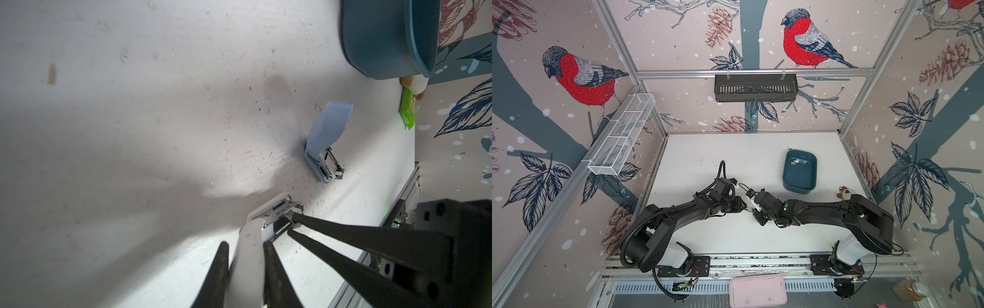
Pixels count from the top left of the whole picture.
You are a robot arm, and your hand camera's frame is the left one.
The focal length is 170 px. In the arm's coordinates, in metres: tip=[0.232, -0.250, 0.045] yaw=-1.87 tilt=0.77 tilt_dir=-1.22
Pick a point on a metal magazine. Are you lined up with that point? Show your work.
Metal magazine: at (279, 216)
Where the gripper would land if lowered straight down: (213, 227)
Offset right in the image ≈ 0.047 m
Offset up in the image ≈ 0.002 m
Image right, in the arm's axes = (cos(yaw), sin(yaw)) = (cos(-1.87), sin(-1.87)) = (-0.295, -0.956)
Image up, in the arm's axes = (-sin(yaw), cos(yaw)) = (0.956, -0.295)
Move = offset right × image right + offset up × image up = 0.047 × (-0.295, -0.956) + 0.002 × (0.956, -0.295) = (-0.012, -0.046) m
Goal = tip + move = (0.232, -0.250) + (-0.012, -0.046) = (0.220, -0.296) m
Distance to move = √((-0.012)² + (-0.046)²) = 0.048 m
Lined up (within 0.02 m)? 0.048 ≥ 0.02, so no
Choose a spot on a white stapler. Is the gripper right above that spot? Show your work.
White stapler: at (248, 256)
Where the gripper would land if lowered straight down: (213, 227)
Offset right in the image ≈ -0.009 m, ignoring height (the point only appears right of the landing spot because of the viewpoint)
Offset up in the image ≈ 0.008 m, ignoring height (the point only appears below the landing spot because of the viewpoint)
Image right, in the arm's axes = (cos(yaw), sin(yaw)) = (cos(-1.87), sin(-1.87)) = (-0.295, -0.956)
Image up, in the arm's axes = (-sin(yaw), cos(yaw)) = (0.956, -0.295)
Move = offset right × image right + offset up × image up = -0.009 × (-0.295, -0.956) + 0.008 × (0.956, -0.295) = (0.010, 0.006) m
Goal = tip + move = (0.232, -0.250) + (0.010, 0.006) = (0.242, -0.244) m
Distance to move = √(0.010² + 0.006²) = 0.012 m
Lined up (within 0.02 m)? 0.012 < 0.02, so yes
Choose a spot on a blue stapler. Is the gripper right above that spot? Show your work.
Blue stapler: at (327, 133)
Where the gripper would land if lowered straight down: (213, 227)
Offset right in the image ≈ 0.069 m
Offset up in the image ≈ 0.061 m
Image right, in the arm's axes = (cos(yaw), sin(yaw)) = (cos(-1.87), sin(-1.87)) = (-0.295, -0.956)
Image up, in the arm's axes = (-sin(yaw), cos(yaw)) = (0.956, -0.295)
Move = offset right × image right + offset up × image up = 0.069 × (-0.295, -0.956) + 0.061 × (0.956, -0.295) = (0.038, -0.084) m
Goal = tip + move = (0.232, -0.250) + (0.038, -0.084) = (0.270, -0.334) m
Distance to move = √(0.038² + (-0.084)²) = 0.092 m
Lined up (within 0.02 m)? 0.092 ≥ 0.02, so no
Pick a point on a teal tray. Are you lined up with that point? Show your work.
Teal tray: at (385, 39)
Where the gripper would land if lowered straight down: (213, 227)
Offset right in the image ≈ 0.169 m
Offset up in the image ≈ 0.155 m
Image right, in the arm's axes = (cos(yaw), sin(yaw)) = (cos(-1.87), sin(-1.87)) = (-0.295, -0.956)
Image up, in the arm's axes = (-sin(yaw), cos(yaw)) = (0.956, -0.295)
Move = offset right × image right + offset up × image up = 0.169 × (-0.295, -0.956) + 0.155 × (0.956, -0.295) = (0.098, -0.207) m
Goal = tip + move = (0.232, -0.250) + (0.098, -0.207) = (0.330, -0.457) m
Distance to move = √(0.098² + (-0.207)²) = 0.229 m
Lined up (within 0.02 m)? 0.229 ≥ 0.02, so no
